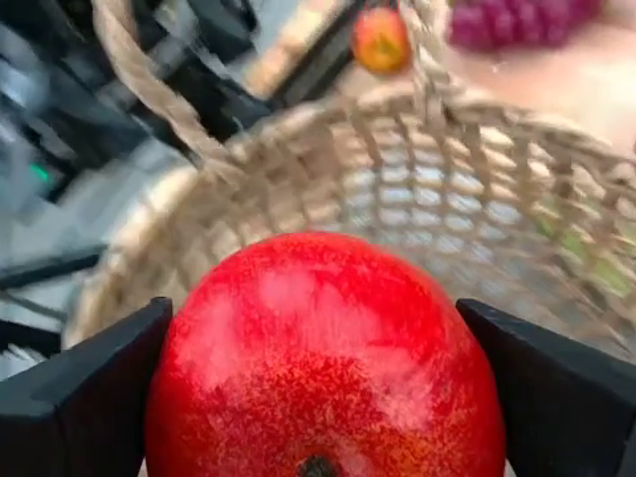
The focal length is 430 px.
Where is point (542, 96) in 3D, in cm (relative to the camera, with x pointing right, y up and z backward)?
(18.6, 11.8, -37.3)

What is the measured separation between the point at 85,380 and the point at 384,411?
0.158 ft

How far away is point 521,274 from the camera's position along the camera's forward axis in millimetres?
314

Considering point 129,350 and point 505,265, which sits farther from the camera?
point 505,265

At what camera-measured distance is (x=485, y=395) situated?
8.1 cm

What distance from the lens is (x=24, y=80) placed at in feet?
0.79

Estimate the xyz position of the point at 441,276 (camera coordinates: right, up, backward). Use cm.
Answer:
(9.7, -3.0, -35.0)

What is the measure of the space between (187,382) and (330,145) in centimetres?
19.6

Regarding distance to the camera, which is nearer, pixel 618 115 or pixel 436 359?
pixel 436 359

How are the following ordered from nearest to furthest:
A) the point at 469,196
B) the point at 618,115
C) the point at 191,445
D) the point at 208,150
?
1. the point at 191,445
2. the point at 208,150
3. the point at 469,196
4. the point at 618,115

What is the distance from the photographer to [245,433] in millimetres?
70

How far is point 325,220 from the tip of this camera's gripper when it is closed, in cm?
23.6

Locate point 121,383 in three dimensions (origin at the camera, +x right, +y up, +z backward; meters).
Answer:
(-0.036, -0.026, -0.075)

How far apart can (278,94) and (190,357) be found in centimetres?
52.4

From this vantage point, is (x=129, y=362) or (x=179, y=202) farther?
(x=179, y=202)

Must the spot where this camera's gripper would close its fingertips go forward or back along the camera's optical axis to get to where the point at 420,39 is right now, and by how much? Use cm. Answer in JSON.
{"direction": "forward", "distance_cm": 6.6}

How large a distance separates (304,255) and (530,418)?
5.2 cm

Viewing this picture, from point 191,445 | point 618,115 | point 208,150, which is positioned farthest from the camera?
point 618,115

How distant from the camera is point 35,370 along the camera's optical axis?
0.210ft

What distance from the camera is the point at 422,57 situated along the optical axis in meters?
0.18

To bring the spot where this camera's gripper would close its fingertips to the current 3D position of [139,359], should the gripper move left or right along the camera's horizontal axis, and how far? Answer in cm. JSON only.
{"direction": "left", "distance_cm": 3.6}

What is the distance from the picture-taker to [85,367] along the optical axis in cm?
6.6

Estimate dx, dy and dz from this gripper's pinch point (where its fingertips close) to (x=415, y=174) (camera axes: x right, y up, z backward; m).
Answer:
(0.064, 0.062, -0.184)

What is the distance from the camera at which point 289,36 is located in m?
0.60

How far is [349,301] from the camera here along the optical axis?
79mm

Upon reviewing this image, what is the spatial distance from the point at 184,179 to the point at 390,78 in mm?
321
